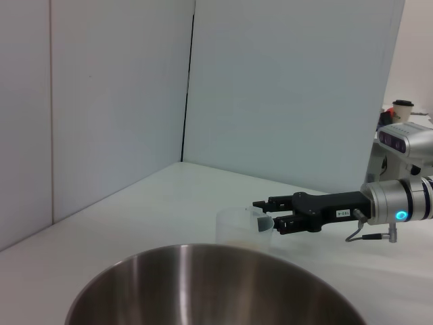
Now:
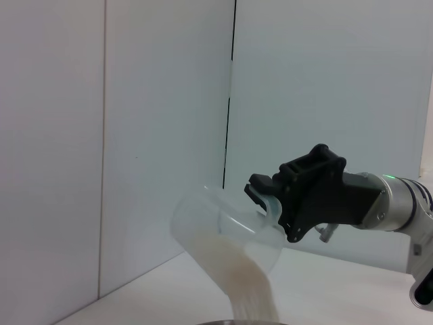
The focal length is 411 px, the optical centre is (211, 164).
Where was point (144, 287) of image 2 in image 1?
[102, 213]
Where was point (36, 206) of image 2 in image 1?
out of view
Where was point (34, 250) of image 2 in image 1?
out of view
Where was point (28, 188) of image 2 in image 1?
out of view
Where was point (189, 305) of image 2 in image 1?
[148, 230]
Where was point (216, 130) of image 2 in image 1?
[180, 52]
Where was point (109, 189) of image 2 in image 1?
[60, 110]
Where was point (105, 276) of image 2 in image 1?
[59, 201]
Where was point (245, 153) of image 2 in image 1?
[210, 78]
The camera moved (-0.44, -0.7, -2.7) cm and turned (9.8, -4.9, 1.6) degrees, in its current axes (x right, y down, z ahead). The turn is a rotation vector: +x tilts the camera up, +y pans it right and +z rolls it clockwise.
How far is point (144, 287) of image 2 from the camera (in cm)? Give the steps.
Match in image 1: (102, 213)
Lens distortion: small
With the camera's turn undone = (102, 213) rotated by (-9.8, 4.9, -1.6) degrees = (138, 288)
Parallax in x = 138 - 144 = -6 px, too small to triangulate
Depth by eye: about 66.4 cm
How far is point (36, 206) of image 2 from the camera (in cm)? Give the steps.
Match in image 1: out of view, so can't triangulate
Depth by eye: about 49.6 cm
